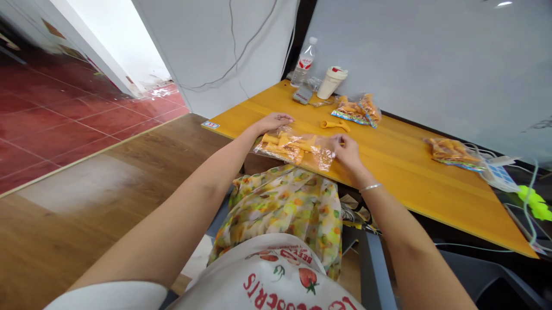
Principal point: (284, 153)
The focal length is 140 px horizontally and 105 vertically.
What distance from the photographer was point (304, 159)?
0.391 m

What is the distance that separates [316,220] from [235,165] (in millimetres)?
324

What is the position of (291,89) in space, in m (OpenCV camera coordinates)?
(0.035, -0.407, 0.650)

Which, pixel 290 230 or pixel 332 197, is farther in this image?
pixel 332 197

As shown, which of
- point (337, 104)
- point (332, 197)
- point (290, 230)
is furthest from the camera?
point (337, 104)

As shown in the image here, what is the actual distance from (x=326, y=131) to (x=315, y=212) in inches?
14.30

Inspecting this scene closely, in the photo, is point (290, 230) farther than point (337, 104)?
No

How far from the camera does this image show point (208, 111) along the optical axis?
4.295 feet

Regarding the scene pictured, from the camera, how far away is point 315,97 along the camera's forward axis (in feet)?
2.176

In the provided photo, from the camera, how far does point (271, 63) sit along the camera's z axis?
70.8 centimetres

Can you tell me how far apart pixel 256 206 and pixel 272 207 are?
0.051m

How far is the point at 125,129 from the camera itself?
123.1 centimetres

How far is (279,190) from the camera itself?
1.655 feet

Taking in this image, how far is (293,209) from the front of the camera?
38.9 centimetres

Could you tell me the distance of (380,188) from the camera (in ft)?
0.996

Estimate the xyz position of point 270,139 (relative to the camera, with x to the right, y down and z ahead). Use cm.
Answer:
(-3.8, -5.1, 36.7)

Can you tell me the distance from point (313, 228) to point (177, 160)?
1.100 metres

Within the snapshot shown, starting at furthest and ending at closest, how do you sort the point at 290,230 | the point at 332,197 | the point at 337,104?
the point at 337,104 > the point at 332,197 > the point at 290,230

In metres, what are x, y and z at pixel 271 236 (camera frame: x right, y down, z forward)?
(-0.030, 0.259, 0.325)

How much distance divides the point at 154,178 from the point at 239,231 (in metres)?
0.937

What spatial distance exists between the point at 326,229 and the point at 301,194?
0.153m

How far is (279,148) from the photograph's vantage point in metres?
0.356
